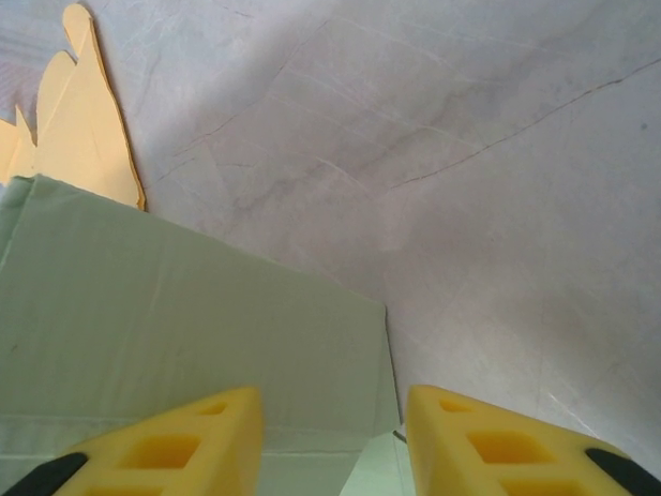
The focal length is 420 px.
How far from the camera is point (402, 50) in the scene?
0.417 feet

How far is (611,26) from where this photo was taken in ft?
0.305

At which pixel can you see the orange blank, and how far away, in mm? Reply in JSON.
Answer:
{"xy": [89, 129], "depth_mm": 285}

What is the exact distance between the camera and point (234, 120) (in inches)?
7.20

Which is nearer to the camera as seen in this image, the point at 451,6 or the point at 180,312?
the point at 180,312

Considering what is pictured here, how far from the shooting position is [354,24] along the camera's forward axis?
0.138 m

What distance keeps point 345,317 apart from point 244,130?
0.100 m

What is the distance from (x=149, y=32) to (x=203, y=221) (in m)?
0.116

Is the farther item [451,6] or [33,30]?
[33,30]

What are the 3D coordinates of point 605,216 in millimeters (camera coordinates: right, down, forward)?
(62, -7, 95)

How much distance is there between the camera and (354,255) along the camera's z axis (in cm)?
14.3

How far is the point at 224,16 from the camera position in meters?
0.184

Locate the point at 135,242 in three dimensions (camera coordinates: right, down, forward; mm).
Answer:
(-38, -1, 80)

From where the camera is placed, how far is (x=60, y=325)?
70 millimetres

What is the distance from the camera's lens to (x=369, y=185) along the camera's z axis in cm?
13.7

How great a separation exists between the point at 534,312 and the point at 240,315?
0.072m

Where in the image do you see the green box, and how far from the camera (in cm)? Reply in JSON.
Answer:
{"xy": [180, 313], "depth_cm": 8.5}

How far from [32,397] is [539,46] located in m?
0.128

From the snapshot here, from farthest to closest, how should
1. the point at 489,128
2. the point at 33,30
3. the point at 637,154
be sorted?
the point at 33,30 > the point at 489,128 > the point at 637,154
